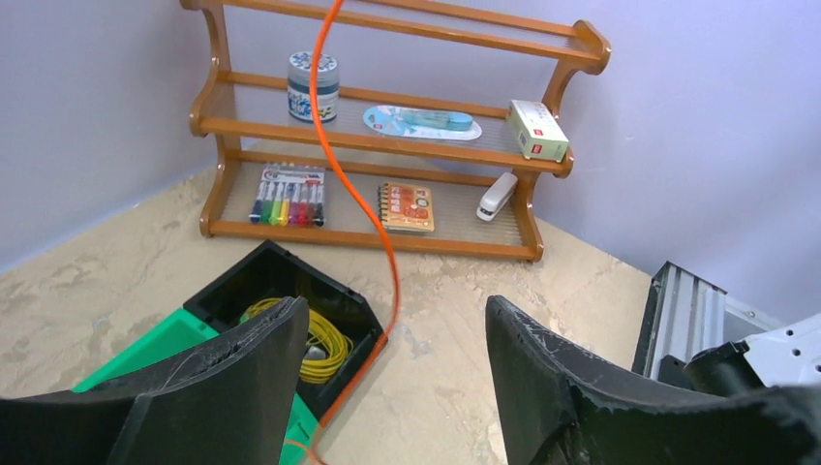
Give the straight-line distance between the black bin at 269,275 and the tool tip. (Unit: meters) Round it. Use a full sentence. The black bin at 269,275 is located 0.41m from the end effector's fingertips.
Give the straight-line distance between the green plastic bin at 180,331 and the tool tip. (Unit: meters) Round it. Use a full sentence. The green plastic bin at 180,331 is located 0.35m from the end effector's fingertips.
